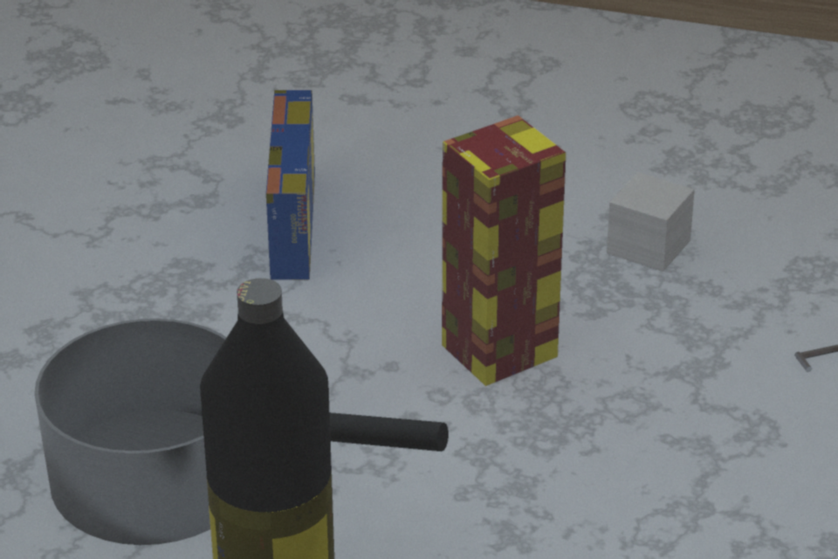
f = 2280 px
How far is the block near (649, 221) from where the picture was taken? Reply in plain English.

Close to 2.0 m.

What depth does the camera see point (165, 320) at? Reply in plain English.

Depth: 1.8 m.

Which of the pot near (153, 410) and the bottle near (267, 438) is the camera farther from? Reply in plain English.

It's the pot.

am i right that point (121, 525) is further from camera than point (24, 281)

no

